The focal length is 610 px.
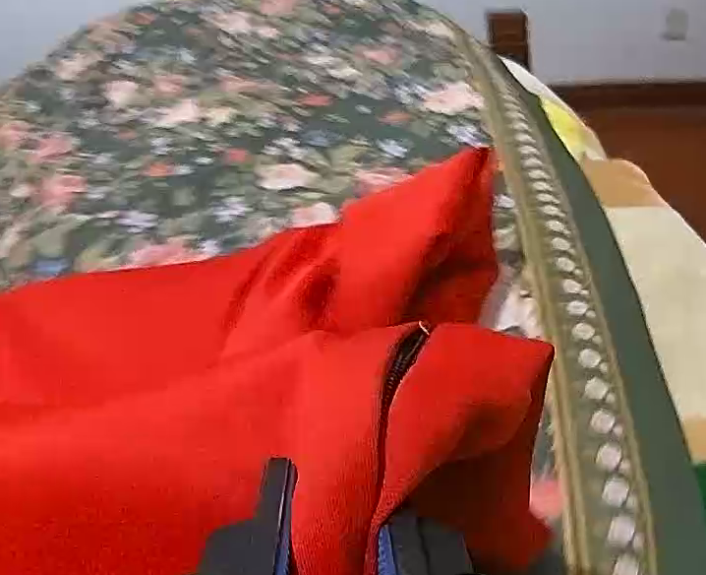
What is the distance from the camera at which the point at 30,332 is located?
1.087 ft

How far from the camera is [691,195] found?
49.98 inches

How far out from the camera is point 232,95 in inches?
22.23

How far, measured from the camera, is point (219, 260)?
0.34 meters

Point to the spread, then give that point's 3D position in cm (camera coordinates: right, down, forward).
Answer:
[224,114], at (-11.7, -16.0, 53.5)

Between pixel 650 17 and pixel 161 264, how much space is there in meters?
1.63

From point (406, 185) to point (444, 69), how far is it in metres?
0.35

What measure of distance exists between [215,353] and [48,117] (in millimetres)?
631

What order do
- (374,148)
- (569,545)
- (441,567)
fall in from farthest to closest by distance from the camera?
(374,148) > (569,545) > (441,567)

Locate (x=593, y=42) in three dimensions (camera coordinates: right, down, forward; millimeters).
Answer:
(686, -698, 1531)

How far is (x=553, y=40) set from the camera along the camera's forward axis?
1.54m

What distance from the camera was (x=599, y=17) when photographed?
4.840ft

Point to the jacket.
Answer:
[87, 487]

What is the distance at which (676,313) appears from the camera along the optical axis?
0.32 metres

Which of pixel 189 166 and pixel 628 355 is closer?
pixel 628 355

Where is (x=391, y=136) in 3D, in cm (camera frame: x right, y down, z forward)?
(3.4, -13.1, 51.4)

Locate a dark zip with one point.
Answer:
(401, 360)

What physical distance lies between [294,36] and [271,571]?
0.75m

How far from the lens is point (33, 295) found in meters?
0.36

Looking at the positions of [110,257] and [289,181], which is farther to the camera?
[289,181]
